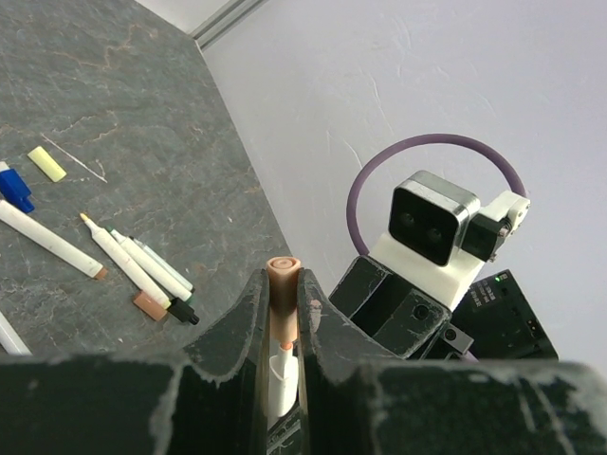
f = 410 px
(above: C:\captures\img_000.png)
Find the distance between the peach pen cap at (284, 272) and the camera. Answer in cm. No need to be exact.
14
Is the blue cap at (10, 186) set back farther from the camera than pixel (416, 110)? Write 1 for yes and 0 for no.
0
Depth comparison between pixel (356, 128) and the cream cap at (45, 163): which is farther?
pixel (356, 128)
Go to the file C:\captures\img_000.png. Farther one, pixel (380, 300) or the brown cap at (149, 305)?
brown cap at (149, 305)
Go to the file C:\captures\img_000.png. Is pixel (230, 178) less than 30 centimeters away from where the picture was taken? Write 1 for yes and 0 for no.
0
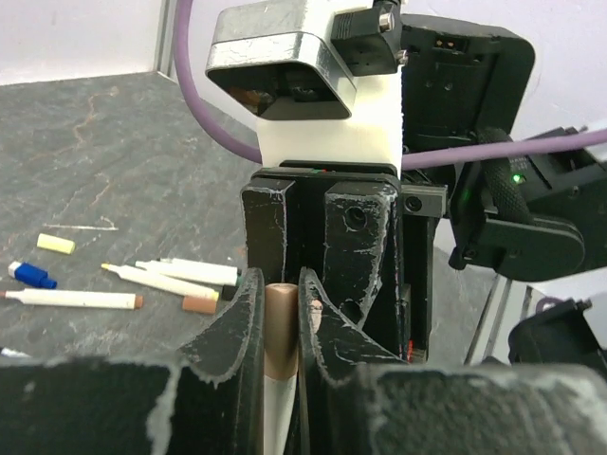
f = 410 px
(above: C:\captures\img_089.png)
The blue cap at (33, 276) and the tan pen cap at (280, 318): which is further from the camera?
blue cap
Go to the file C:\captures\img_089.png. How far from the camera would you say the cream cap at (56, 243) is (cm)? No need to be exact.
36
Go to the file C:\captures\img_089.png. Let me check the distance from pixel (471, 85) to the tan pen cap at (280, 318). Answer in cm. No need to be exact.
15
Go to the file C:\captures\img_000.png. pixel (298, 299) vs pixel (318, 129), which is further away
pixel (318, 129)
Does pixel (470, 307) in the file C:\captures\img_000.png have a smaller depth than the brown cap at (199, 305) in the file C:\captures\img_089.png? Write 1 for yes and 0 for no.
1
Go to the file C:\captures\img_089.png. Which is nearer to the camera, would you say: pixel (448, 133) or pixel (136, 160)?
pixel (448, 133)
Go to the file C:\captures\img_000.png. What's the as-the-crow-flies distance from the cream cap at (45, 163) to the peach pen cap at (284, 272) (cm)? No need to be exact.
29
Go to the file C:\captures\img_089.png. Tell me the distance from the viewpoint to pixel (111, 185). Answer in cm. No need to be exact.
46
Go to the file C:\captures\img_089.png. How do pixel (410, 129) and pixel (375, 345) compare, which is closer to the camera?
pixel (375, 345)
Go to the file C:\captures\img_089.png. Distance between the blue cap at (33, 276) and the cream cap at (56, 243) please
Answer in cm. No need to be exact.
5
